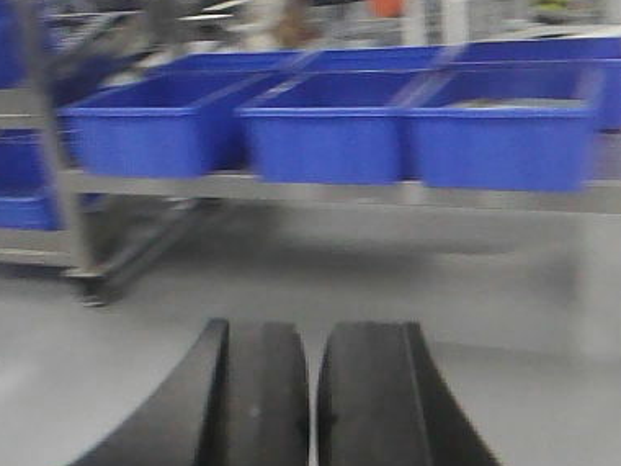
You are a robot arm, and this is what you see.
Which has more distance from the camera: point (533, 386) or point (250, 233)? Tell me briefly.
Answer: Point (250, 233), I'd say.
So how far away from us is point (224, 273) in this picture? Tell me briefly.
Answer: Roughly 2.38 metres from the viewpoint.
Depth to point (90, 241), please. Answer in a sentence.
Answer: It's roughly 2.15 metres from the lens.
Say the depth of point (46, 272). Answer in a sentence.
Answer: It's 2.50 metres away.
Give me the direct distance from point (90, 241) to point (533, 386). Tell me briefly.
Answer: Approximately 1.17 metres.
